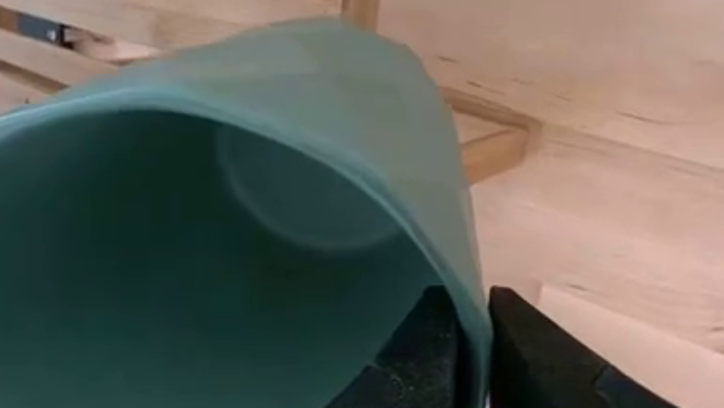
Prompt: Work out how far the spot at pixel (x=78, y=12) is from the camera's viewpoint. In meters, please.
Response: 0.276 meters.

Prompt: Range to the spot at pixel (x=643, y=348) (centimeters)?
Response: I'd say 32.6 centimeters.

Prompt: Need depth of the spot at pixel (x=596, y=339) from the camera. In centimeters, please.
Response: Close to 34.3 centimeters.

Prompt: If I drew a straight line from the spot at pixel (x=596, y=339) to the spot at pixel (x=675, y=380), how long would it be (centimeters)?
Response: 4.7 centimeters

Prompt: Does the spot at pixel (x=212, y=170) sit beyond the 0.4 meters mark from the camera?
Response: No.

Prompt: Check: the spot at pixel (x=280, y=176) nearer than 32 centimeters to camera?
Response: Yes.

